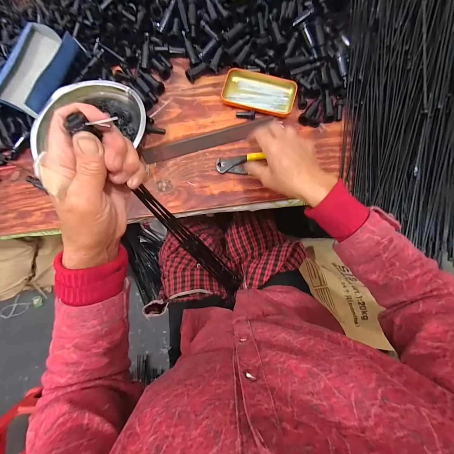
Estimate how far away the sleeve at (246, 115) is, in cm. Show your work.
Opposite edges: (235, 114), (255, 115)
Physical span ~ 4.0 cm
Span in the image = sqrt((255 - 235)**2 + (115 - 114)**2) = 20 px
Focal length ~ 230 px
Depth = focal length * physical span / span in the image = 230 * 4.0 / 20 = 46.0 cm
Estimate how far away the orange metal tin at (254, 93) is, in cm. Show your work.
Opposite edges: (224, 84), (294, 101)
Physical span ~ 14.8 cm
Span in the image = sqrt((294 - 224)**2 + (101 - 84)**2) = 72 px
Depth = focal length * physical span / span in the image = 230 * 14.8 / 72 = 47.3 cm
